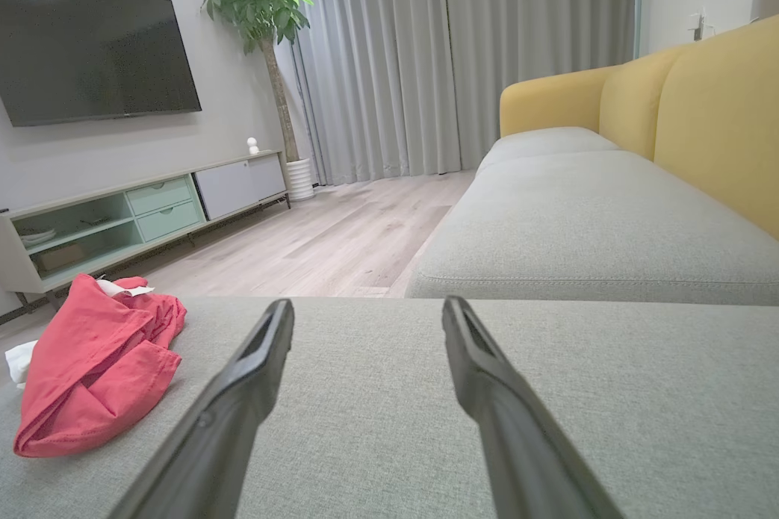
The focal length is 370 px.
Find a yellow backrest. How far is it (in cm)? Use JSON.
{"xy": [748, 113], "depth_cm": 65.4}
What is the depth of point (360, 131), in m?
3.752
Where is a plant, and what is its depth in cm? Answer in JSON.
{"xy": [258, 4], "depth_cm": 281.2}
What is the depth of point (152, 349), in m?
0.350
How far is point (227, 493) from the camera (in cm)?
6.4
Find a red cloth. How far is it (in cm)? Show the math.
Pixel: (104, 363)
Edge pixels: (31, 359), (164, 393)
Size in the image = sqrt((164 - 31)^2 + (393 - 359)^2) = 137 px
True size ≈ 13.1 cm
Depth = focal length * true size / size in the image = 370 * 13.1 / 137 = 35.4 cm
